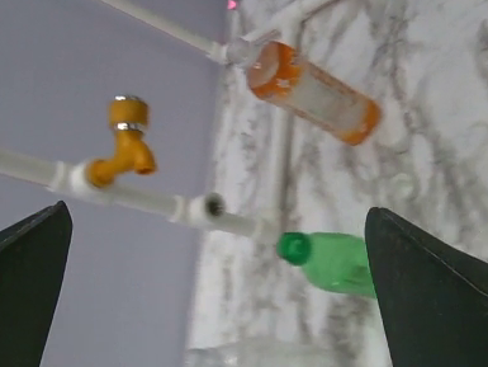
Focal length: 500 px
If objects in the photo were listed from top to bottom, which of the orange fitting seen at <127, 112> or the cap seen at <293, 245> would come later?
The cap
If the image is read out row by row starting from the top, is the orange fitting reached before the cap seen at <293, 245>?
Yes
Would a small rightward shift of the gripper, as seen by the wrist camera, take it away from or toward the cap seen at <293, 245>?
Toward
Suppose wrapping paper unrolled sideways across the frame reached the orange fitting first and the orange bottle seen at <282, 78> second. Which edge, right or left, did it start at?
Left
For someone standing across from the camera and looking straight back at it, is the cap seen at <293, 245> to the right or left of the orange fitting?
Left
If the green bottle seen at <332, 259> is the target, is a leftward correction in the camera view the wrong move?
Yes
